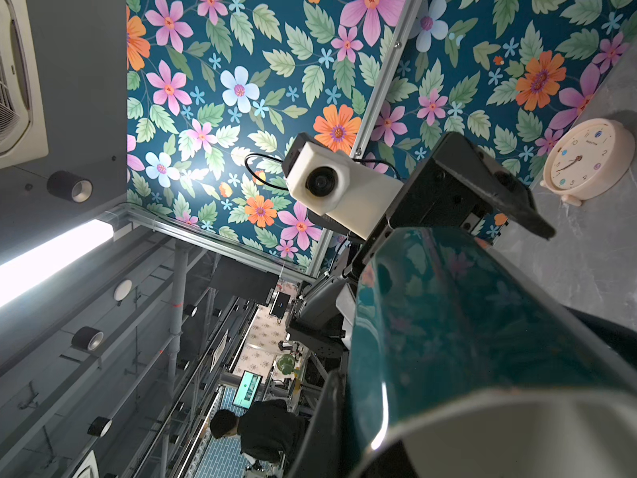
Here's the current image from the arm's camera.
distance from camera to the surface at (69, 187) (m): 2.150
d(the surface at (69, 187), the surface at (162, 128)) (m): 1.991
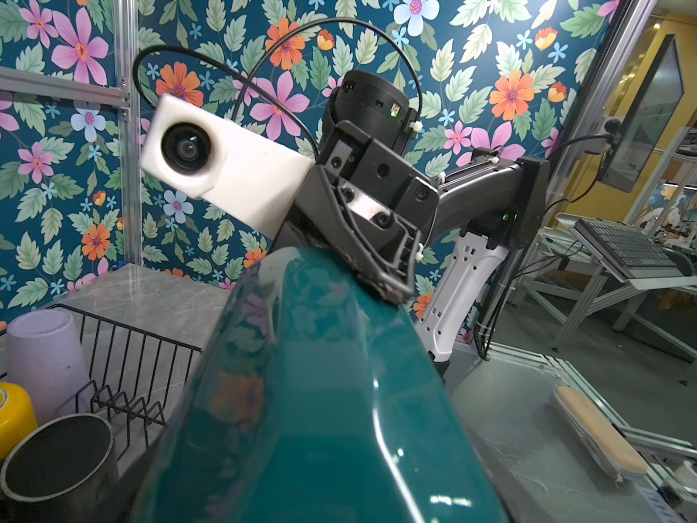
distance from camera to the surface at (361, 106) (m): 0.220
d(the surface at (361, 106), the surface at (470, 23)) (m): 0.575
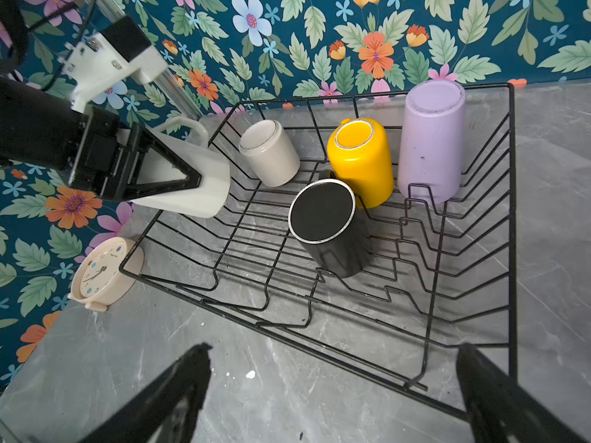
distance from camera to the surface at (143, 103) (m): 0.745
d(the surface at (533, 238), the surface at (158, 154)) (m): 0.438
